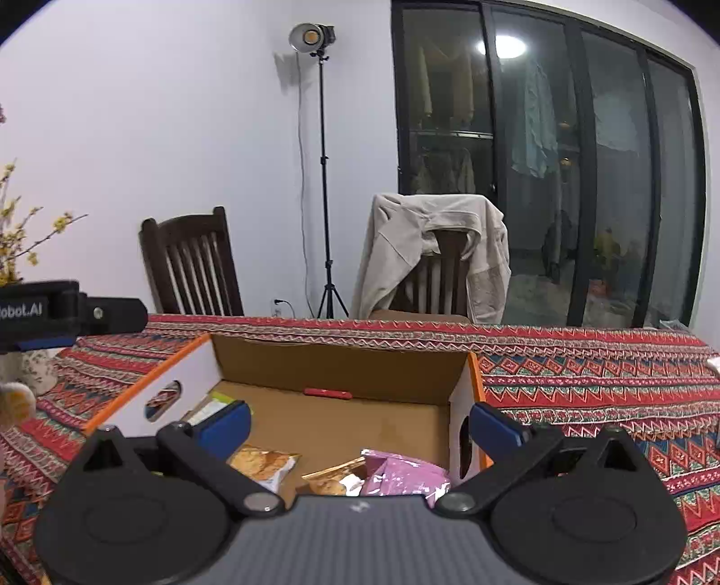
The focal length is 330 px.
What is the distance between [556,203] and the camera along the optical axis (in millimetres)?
1893

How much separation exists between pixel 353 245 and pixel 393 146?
0.61 metres

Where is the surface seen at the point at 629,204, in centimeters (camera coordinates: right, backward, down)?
(173.7, -153.7, -78.3)

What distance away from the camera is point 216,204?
1.06m

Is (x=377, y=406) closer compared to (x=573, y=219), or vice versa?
(x=377, y=406)

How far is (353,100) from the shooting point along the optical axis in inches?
59.22

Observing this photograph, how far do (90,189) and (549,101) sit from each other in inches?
93.90

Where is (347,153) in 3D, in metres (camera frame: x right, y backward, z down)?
(-0.073, -1.607, -0.908)

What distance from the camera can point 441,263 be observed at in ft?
3.92

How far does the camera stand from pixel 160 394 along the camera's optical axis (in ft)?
1.04

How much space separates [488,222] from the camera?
3.560ft

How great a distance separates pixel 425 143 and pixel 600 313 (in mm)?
1615

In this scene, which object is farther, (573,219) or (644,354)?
(573,219)

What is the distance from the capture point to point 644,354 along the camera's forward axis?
1.410 feet

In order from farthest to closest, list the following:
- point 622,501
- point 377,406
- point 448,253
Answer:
point 448,253 → point 377,406 → point 622,501

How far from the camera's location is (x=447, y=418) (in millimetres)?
345

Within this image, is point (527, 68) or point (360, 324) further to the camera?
point (527, 68)

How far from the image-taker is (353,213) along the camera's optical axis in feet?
5.65

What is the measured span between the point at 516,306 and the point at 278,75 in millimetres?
2069

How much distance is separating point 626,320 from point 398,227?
6.180ft

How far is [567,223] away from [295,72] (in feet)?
6.21

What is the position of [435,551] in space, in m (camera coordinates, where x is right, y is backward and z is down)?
(0.012, -0.043, 0.036)

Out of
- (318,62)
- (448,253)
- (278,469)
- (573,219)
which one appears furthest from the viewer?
(573,219)
